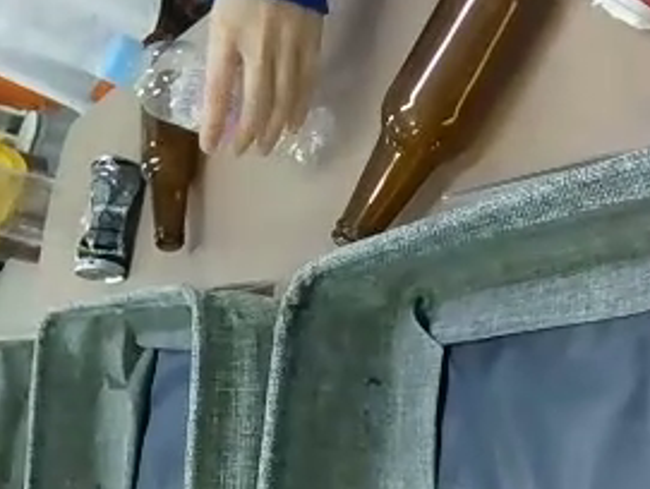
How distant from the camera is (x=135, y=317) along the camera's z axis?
2.220 ft

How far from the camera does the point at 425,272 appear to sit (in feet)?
1.42

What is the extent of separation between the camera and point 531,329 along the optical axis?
0.41 metres

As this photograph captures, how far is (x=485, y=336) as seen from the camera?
433mm

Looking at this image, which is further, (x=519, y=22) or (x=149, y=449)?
(x=149, y=449)

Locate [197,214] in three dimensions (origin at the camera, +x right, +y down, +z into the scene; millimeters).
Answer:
(-114, -27, 776)

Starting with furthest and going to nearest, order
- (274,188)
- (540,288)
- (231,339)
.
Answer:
1. (274,188)
2. (231,339)
3. (540,288)

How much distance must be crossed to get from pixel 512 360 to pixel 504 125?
0.441ft

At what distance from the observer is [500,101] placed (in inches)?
18.97

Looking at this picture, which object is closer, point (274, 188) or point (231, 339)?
point (231, 339)

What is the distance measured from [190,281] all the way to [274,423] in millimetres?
339

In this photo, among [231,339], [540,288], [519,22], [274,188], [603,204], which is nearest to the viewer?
[603,204]

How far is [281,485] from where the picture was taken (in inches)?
16.92

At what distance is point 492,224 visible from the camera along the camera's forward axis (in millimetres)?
353

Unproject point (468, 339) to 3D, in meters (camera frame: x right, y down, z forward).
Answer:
(0.075, 0.048, 0.441)

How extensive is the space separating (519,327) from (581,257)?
55 millimetres

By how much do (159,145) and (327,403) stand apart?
411mm

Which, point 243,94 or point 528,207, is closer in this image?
point 528,207

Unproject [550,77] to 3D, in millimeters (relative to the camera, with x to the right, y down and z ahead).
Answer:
(122, -89, 452)

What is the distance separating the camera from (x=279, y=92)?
22.32 inches

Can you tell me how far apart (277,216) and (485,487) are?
309 mm

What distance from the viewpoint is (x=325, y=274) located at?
432 mm
